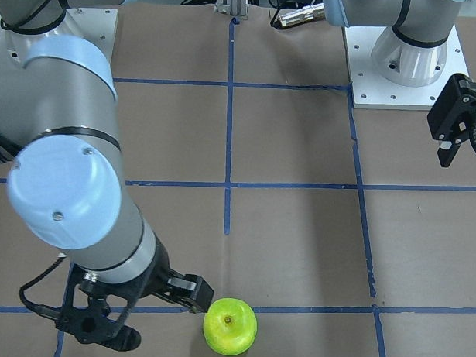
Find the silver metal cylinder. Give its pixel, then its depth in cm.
(306, 13), 117.9 cm
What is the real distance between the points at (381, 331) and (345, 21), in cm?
54.8
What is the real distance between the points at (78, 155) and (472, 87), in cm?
32.8
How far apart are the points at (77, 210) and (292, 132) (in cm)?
69.3
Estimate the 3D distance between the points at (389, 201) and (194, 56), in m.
0.509
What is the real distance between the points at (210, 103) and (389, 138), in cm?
35.6
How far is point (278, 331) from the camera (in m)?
0.837
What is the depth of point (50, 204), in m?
0.388
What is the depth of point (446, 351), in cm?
83.6
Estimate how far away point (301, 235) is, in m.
0.928
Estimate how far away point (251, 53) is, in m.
1.144
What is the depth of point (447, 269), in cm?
90.6
